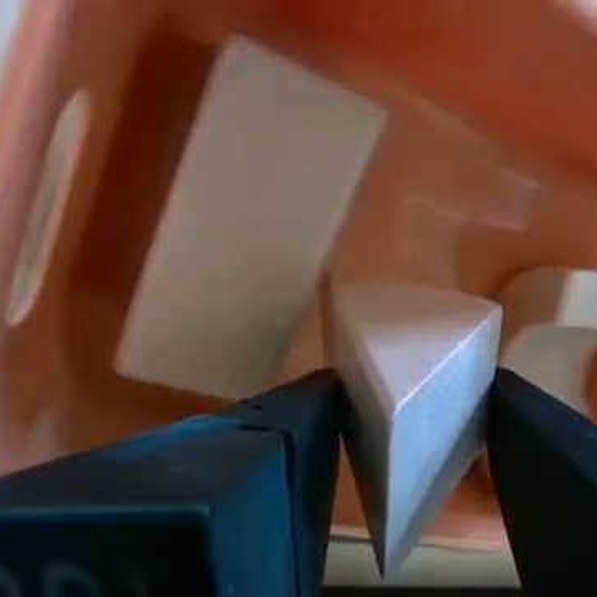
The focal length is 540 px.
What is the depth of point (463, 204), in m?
0.141
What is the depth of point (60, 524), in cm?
3.5
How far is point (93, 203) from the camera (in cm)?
11.4
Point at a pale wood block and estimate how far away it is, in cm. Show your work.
Location: (412, 337)
Edge pixels: (413, 284), (413, 544)
Apparent span = 544 - 284 = 260 px
True span: about 4.5 cm
Depth = focal length * true span / apparent span = 540 * 4.5 / 260 = 9.3 cm
